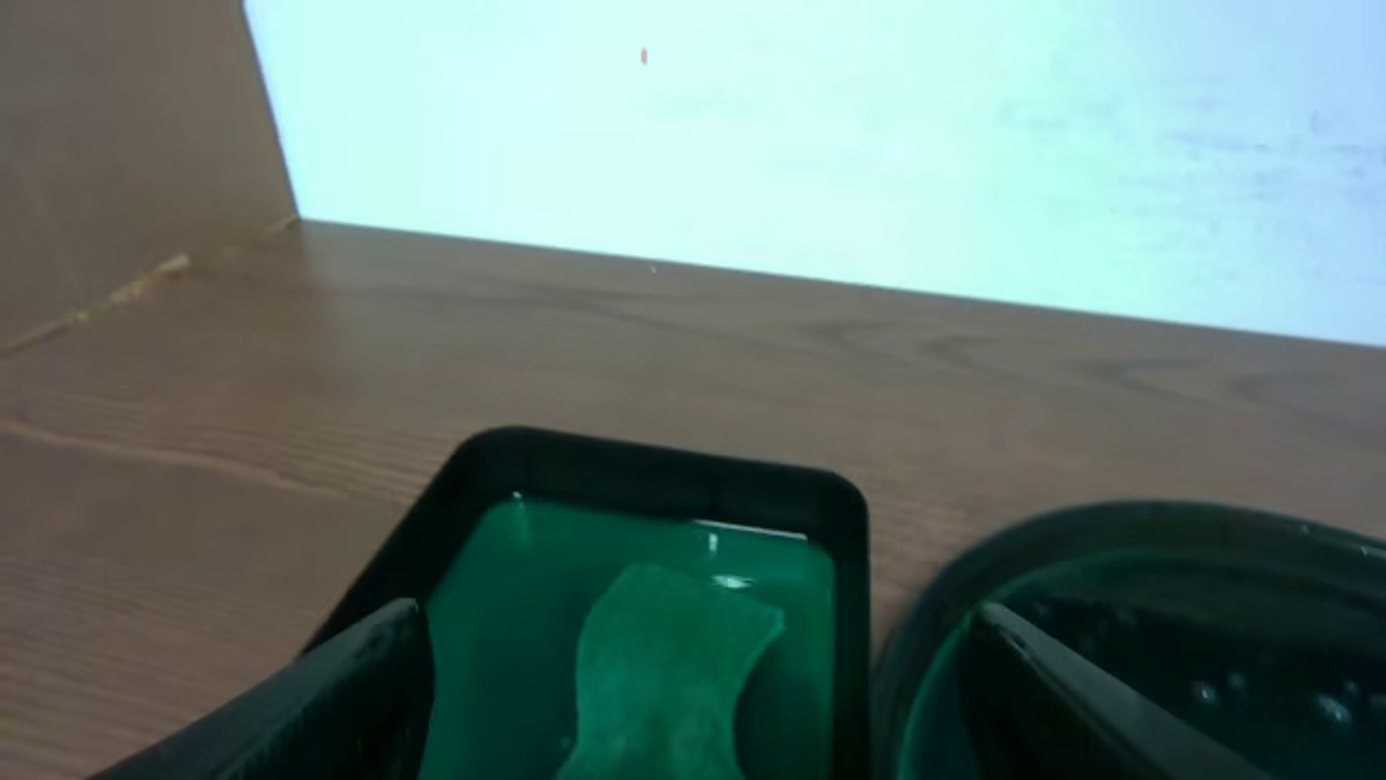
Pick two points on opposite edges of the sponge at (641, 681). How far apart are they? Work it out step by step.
Physical span ≈ 5.8 cm
Edge pixels: (578, 664), (735, 707)
Apparent span = √((735 - 578)² + (707 - 664)²) = 163 px
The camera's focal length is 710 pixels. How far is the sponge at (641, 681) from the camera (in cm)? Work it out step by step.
Distance = focal length · physical span / apparent span = 710 · 5.8 / 163 = 25.3 cm
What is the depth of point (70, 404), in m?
0.41
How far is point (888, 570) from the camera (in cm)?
32.9
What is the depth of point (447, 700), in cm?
26.0
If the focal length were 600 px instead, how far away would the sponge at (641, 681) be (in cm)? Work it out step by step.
Distance = focal length · physical span / apparent span = 600 · 5.8 / 163 = 21.3 cm
